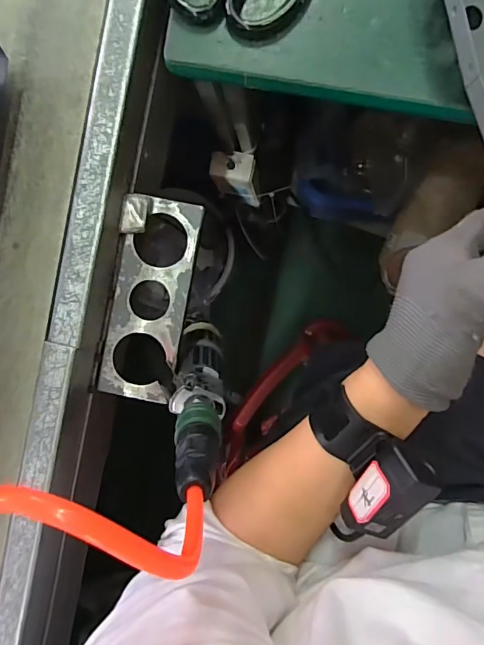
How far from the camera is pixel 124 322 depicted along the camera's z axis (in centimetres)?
34.9

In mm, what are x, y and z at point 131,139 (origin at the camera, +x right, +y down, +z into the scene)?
(-79, -132, 329)

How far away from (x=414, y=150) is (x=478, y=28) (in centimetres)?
34.3

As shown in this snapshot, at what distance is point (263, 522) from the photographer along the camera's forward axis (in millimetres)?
321

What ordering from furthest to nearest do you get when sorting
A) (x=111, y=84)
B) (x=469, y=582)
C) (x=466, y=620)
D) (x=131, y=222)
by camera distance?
(x=131, y=222) > (x=111, y=84) > (x=469, y=582) > (x=466, y=620)

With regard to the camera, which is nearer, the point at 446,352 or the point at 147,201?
the point at 446,352

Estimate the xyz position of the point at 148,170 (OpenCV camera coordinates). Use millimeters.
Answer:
(-75, -121, 366)

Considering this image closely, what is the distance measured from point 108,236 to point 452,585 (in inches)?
12.12

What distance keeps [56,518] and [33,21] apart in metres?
0.317

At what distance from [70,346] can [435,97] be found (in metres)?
0.286

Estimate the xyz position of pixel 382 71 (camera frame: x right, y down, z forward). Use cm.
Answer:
(8.8, -15.7, 28.6)

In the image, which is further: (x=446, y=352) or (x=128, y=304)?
(x=128, y=304)

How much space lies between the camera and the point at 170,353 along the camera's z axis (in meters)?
0.348

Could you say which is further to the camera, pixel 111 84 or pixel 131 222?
pixel 131 222

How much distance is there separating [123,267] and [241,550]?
0.218 meters

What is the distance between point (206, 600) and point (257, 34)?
0.324 meters

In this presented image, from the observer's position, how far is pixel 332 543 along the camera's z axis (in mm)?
356

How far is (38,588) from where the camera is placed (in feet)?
1.099

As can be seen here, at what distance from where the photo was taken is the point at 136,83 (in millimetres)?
312

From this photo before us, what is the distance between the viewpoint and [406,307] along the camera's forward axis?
10.62 inches

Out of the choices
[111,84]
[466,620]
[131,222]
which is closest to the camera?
[466,620]

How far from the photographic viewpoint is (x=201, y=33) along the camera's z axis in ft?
0.953

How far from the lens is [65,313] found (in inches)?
12.43
